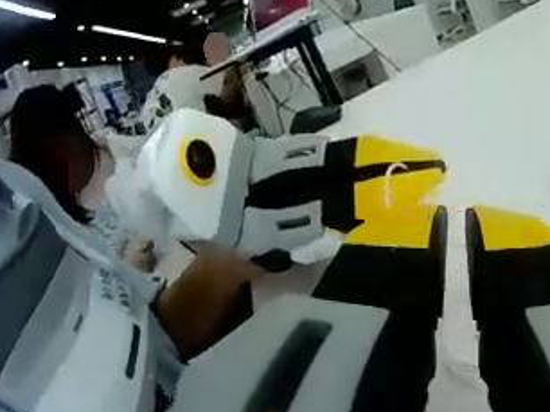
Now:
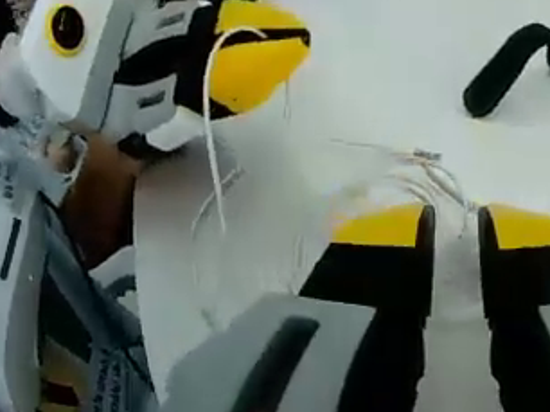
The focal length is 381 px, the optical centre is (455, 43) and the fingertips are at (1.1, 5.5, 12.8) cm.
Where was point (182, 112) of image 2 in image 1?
[331, 233]
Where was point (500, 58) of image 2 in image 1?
out of view
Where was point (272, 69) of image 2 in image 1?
[411, 192]
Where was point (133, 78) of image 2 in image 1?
[267, 202]
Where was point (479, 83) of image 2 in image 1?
out of view
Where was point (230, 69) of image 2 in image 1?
[374, 195]
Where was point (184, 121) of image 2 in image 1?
[332, 240]
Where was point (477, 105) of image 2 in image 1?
out of view
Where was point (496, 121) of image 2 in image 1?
out of view
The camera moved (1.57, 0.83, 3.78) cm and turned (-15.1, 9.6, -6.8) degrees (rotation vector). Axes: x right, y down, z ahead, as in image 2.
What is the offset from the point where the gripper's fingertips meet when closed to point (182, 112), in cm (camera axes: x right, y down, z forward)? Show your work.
Same point in image 1: (331, 233)
Lens distortion: too large to triangulate
Estimated depth ~ 13.7 cm
Right of the camera ~ -12.3 cm
Down from the camera ~ 3.1 cm
From the fingertips = (right, down, depth) - fingertips = (-12.3, 3.1, 13.7) - (1.1, 5.5, 12.8) = (-13.4, -2.4, 0.9) cm
Is that point where the fingertips would close? no
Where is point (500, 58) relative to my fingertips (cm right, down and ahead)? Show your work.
Same point in image 1: out of view, so can't triangulate
Estimated depth ~ 20.6 cm
Right of the camera = (x - centre x) * depth / focal length = (500 - 455) * 20.6 / 381 = 2.4 cm
Down from the camera = (y - centre y) * depth / focal length = (58 - 43) * 20.6 / 381 = 0.8 cm
From the fingertips = (right, down, depth) - fingertips = (2.4, 0.8, 20.6) - (1.1, 5.5, 12.8) = (1.3, -4.7, 7.8) cm
Is that point where the fingertips would close? no
